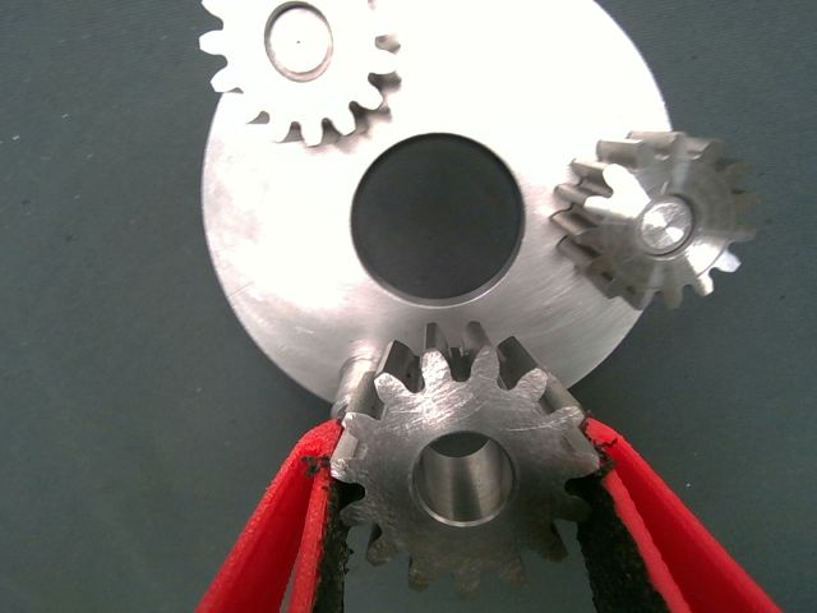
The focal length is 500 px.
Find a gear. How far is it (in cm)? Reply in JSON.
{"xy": [651, 224], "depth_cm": 11.4}
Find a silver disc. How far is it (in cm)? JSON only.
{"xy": [524, 77], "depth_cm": 12.7}
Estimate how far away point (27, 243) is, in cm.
15.3
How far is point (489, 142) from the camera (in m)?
0.133
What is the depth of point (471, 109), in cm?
13.0
